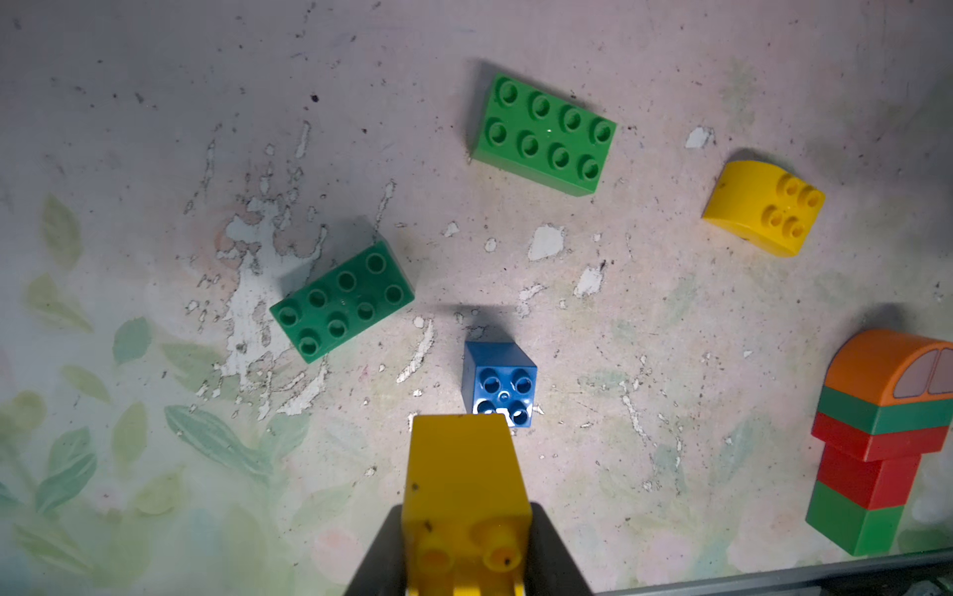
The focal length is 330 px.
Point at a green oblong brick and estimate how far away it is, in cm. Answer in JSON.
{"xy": [544, 133], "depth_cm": 15.7}
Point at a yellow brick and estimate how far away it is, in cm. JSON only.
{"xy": [466, 495], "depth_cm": 8.3}
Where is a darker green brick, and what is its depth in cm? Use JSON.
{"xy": [342, 301], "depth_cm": 16.4}
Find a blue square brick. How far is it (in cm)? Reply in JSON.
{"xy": [500, 384], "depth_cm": 16.2}
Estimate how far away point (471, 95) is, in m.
0.166
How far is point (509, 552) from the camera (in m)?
0.078
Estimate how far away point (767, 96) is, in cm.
18.6
